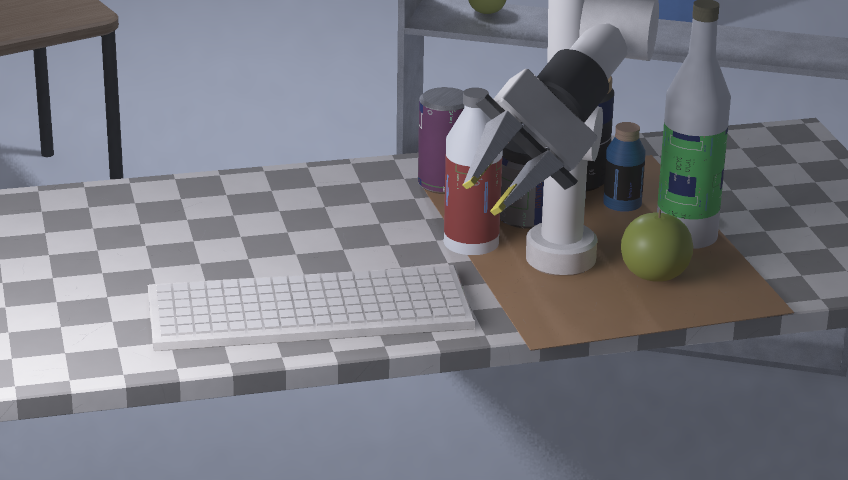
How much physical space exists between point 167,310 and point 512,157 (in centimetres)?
47.0

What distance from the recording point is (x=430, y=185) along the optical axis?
8.532ft

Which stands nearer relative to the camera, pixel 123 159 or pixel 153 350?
pixel 153 350

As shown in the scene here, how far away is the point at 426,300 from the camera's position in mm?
2333

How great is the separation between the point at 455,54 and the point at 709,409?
1.678 metres

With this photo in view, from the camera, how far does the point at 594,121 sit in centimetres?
233.8

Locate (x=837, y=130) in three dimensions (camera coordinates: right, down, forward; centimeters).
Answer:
(95.8, -25.4, 477.4)

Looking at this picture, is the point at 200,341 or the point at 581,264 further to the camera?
the point at 581,264

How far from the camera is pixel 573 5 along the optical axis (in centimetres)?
224.9

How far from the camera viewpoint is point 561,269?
241.3 cm

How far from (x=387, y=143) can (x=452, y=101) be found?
211.3cm

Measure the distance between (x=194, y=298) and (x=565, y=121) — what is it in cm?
54.7

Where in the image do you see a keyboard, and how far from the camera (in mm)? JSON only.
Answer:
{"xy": [307, 307], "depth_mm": 2316}

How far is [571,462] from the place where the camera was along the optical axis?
354.9 centimetres

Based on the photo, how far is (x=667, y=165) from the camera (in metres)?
2.455

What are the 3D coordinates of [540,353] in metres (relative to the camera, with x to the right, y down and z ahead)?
(0.130, 0.127, 2.300)

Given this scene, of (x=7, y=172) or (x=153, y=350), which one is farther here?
(x=7, y=172)

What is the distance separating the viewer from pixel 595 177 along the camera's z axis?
260.8 cm
